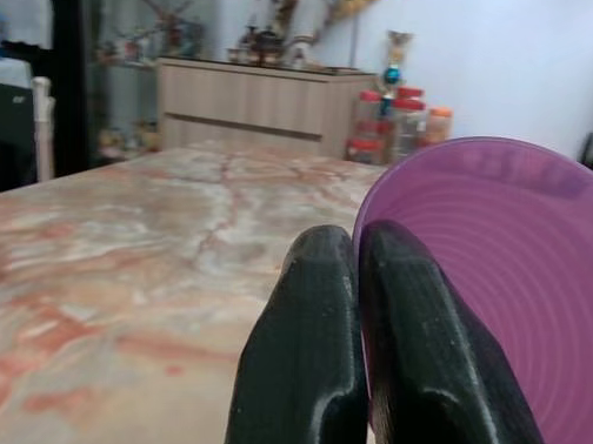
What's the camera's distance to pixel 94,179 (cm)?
The distance between the lens and pixel 94,179 is 76.3 centimeters.

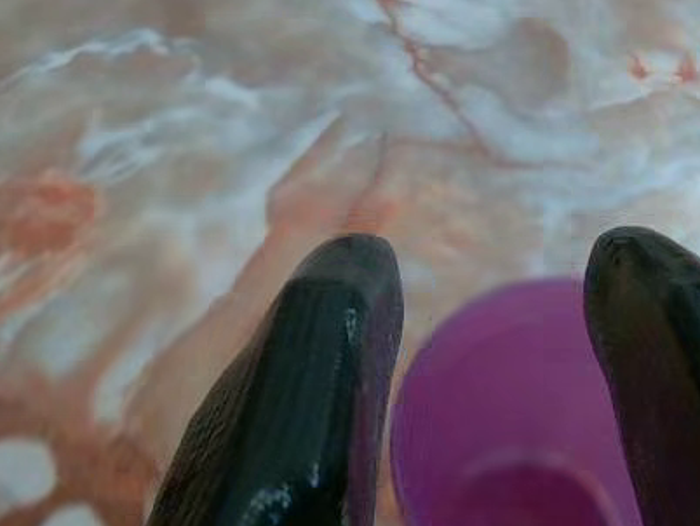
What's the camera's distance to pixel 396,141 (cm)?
The distance between the lens and pixel 396,141 is 29.4 centimeters.

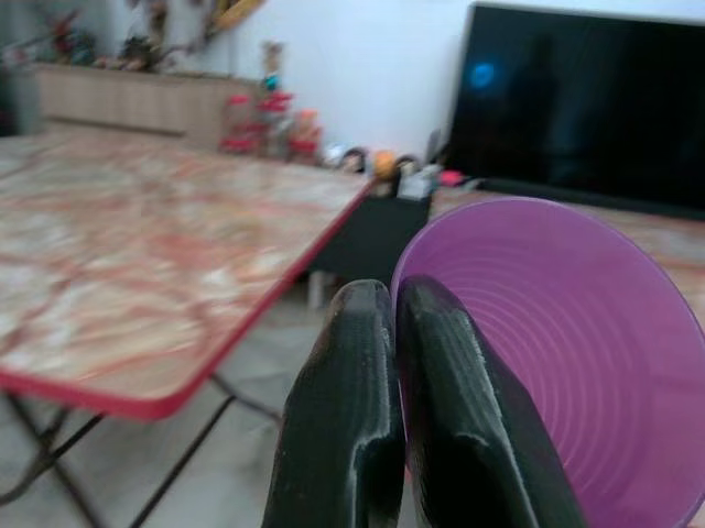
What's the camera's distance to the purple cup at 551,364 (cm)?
The distance between the lens and the purple cup at 551,364 is 13.5 centimeters.

